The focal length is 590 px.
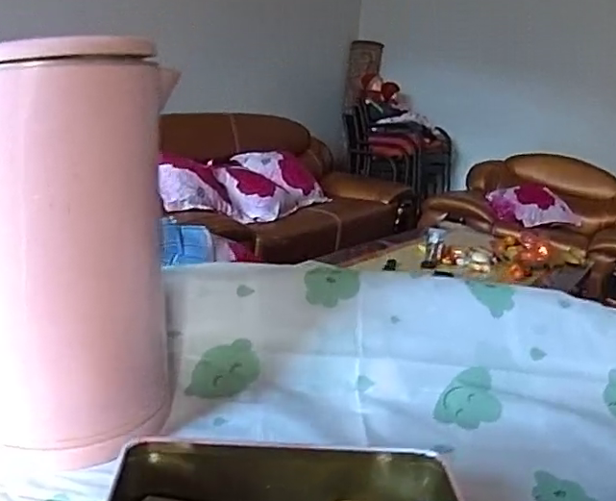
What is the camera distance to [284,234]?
2645 mm

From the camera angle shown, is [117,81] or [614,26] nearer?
[117,81]

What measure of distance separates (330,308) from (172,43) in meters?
3.057

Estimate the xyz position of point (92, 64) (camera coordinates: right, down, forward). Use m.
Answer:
(-0.101, -0.093, 0.261)

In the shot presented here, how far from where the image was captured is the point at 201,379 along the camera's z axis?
0.402m

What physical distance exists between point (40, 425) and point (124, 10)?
2.976 metres

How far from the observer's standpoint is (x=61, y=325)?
28.3 centimetres

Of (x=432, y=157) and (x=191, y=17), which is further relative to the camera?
(x=432, y=157)

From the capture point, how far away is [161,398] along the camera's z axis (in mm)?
347

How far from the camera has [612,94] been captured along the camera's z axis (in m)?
3.849

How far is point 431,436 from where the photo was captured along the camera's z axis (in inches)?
14.31

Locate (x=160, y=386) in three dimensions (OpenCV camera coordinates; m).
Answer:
(-0.091, 0.082, 0.348)

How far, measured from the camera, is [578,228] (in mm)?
3416

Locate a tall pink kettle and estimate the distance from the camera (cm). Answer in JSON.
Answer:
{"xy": [41, 249], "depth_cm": 27.0}

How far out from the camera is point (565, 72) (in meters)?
4.001

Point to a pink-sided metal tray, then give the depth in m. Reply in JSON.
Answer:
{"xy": [272, 463], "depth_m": 0.259}

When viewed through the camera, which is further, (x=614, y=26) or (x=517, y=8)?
(x=517, y=8)

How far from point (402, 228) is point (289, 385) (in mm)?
3328

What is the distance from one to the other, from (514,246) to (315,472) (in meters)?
2.103
